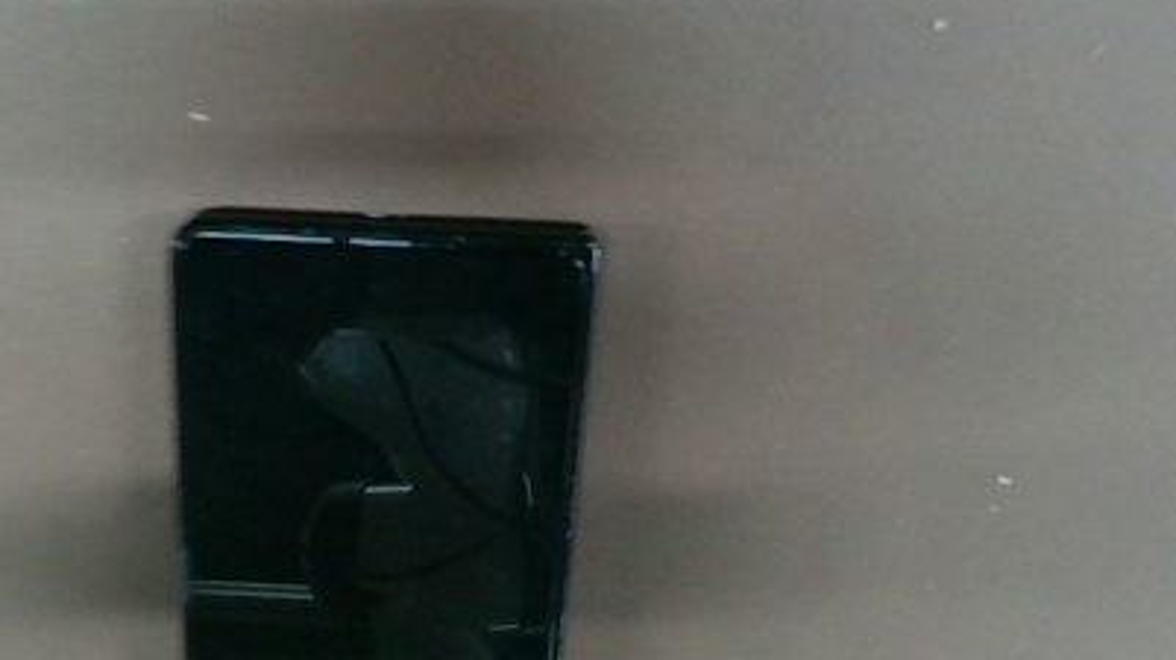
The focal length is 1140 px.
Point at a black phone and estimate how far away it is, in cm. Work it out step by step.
Pixel: (382, 368)
Edges: (185, 575), (563, 593)
Span in pixels = √((563 - 185)² + (593 - 575)²) = 378 px
Actual span ≈ 6.8 cm
Depth = focal length · actual span / span in pixels = 1140 · 6.8 / 378 = 20.5 cm
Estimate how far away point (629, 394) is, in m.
0.21
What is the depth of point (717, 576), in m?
0.22
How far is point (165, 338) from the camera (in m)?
0.20
